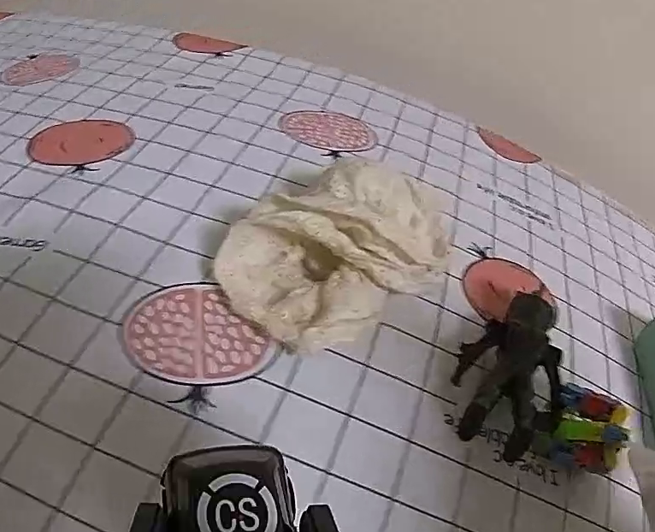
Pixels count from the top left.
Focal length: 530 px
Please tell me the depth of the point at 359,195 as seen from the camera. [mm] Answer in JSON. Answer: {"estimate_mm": 264}
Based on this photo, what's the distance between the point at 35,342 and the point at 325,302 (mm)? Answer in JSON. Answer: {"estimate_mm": 129}
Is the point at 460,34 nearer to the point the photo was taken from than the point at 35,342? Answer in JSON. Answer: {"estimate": false}
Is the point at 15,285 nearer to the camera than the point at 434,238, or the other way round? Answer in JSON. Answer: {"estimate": "point at 15,285"}
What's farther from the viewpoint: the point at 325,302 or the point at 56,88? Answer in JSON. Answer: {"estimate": "point at 56,88"}
